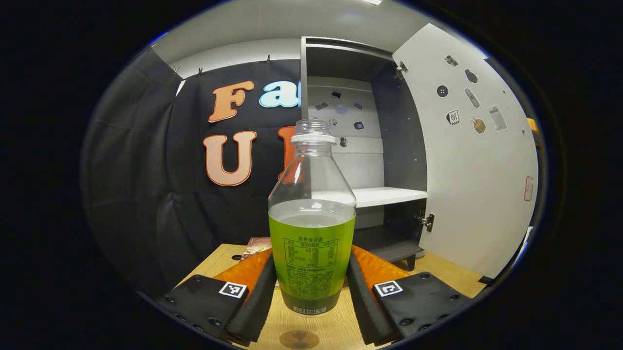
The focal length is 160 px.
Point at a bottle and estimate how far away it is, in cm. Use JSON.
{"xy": [312, 201], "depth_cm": 9.1}
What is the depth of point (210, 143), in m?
0.722
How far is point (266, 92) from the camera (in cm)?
77.9
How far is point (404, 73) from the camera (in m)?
0.361
